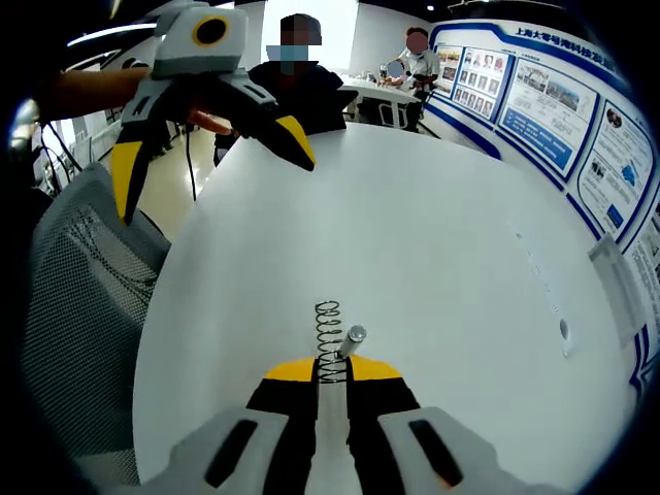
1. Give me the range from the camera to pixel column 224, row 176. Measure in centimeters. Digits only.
33.2
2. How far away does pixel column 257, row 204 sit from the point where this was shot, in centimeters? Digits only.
28.8
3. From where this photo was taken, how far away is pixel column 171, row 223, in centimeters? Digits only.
127.6
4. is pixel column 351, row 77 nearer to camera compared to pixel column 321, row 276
No.
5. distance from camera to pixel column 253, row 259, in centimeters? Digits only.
22.8
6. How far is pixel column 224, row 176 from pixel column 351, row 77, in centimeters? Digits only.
322.0
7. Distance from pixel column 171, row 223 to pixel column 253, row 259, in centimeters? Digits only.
154.6
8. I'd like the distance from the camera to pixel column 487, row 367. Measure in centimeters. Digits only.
16.7
